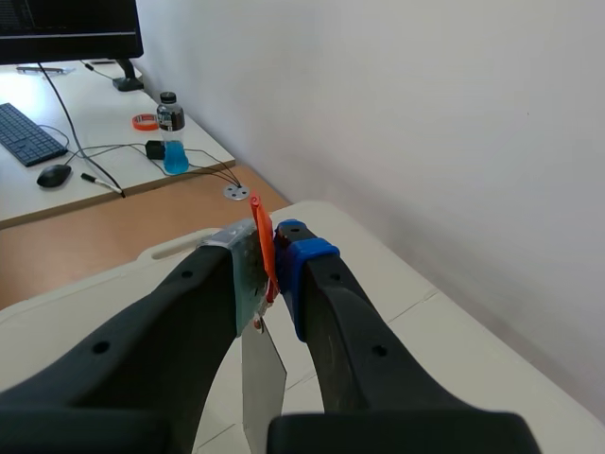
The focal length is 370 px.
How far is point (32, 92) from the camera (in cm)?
134.0
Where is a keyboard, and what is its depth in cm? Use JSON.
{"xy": [27, 131], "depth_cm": 110.7}
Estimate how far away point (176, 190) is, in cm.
102.3
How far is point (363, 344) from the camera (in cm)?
6.7
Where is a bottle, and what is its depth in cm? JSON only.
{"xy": [172, 143], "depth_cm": 104.3}
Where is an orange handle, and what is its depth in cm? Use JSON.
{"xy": [267, 242], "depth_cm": 11.9}
